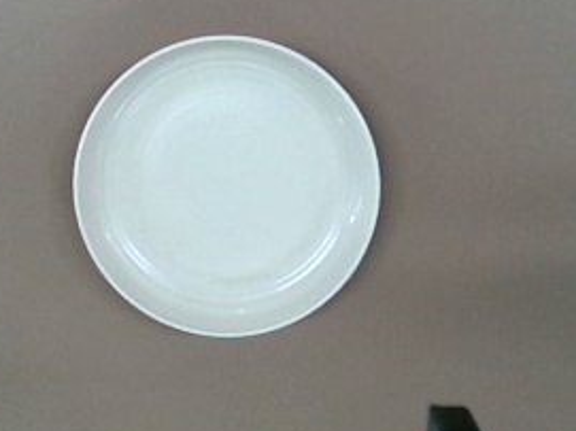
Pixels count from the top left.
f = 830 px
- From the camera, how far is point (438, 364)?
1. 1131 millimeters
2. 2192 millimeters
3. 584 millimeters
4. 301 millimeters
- 3.
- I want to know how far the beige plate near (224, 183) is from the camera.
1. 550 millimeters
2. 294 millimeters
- 1.
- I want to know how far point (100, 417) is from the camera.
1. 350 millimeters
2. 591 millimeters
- 2.
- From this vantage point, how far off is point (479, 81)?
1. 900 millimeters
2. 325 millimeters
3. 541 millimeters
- 3.
